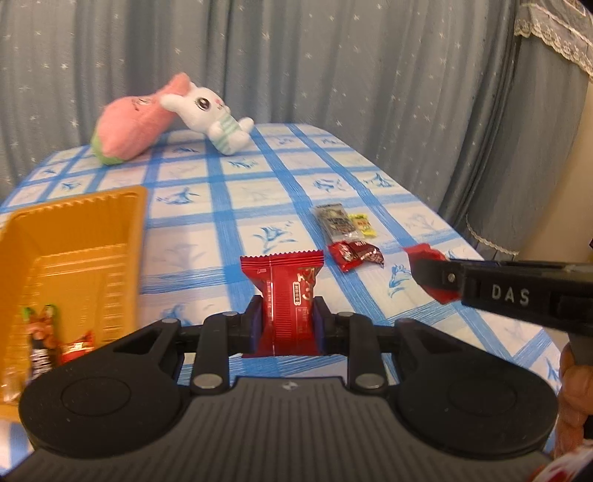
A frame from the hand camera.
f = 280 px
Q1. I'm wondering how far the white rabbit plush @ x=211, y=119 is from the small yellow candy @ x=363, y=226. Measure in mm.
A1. Approx. 344 millimetres

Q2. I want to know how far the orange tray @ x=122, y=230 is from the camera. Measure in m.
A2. Approx. 0.30 metres

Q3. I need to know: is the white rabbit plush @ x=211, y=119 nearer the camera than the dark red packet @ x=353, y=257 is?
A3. No

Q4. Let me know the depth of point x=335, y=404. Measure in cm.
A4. Approx. 5 centimetres

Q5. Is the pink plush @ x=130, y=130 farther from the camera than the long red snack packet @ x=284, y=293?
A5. Yes

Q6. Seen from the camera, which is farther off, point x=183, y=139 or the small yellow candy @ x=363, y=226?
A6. Point x=183, y=139

